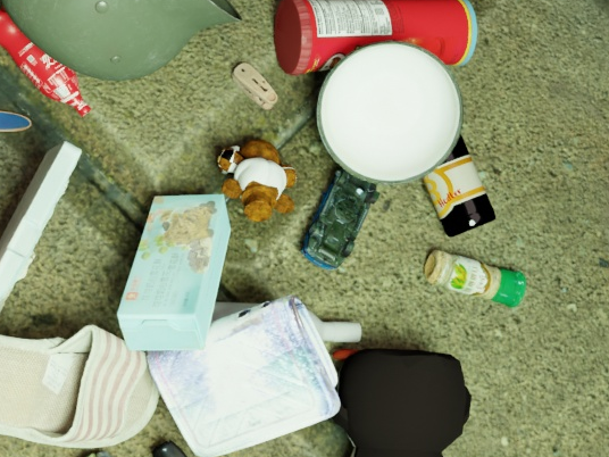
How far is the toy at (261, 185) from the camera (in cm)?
107.6
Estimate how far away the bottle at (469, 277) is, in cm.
116.2
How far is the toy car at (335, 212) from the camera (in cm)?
112.9
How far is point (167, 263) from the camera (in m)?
0.980
